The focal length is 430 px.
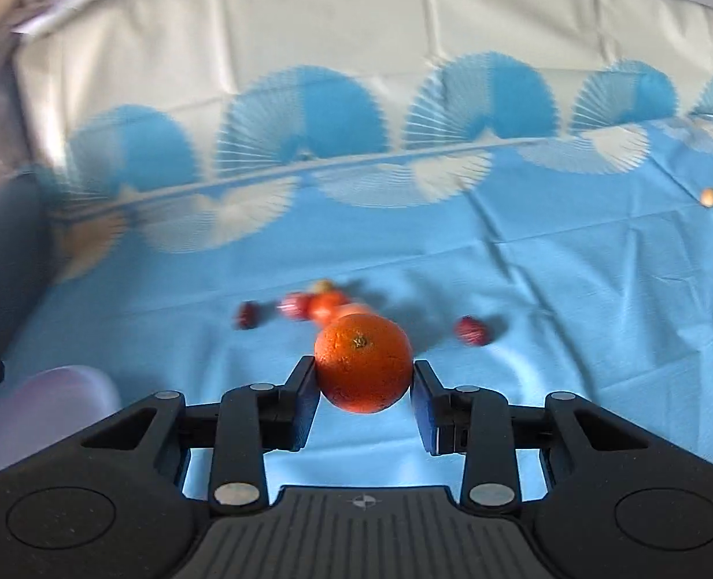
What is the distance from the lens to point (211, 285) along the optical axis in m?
0.490

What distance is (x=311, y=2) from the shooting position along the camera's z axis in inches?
21.03

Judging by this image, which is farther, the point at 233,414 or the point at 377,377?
the point at 377,377

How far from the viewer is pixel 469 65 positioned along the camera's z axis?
58.8 cm

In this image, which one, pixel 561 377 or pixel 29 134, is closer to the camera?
pixel 561 377

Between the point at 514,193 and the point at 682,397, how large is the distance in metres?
0.344

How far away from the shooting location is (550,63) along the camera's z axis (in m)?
0.585

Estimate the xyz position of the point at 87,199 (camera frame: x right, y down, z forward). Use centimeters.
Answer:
(-45.4, -14.6, 61.7)

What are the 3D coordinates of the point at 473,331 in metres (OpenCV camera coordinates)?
(0.097, 0.036, 0.352)

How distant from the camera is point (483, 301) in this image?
1.285 ft

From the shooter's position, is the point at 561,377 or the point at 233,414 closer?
the point at 233,414

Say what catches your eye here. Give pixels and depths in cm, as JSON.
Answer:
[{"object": "bare orange", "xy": [364, 363], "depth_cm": 12.6}]

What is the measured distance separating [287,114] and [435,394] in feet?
1.955

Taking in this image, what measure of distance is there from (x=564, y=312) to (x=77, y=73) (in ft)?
2.511

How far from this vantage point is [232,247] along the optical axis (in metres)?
0.547

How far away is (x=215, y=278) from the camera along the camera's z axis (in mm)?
502

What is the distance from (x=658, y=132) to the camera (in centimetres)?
57.4

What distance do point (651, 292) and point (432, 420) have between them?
0.369 metres
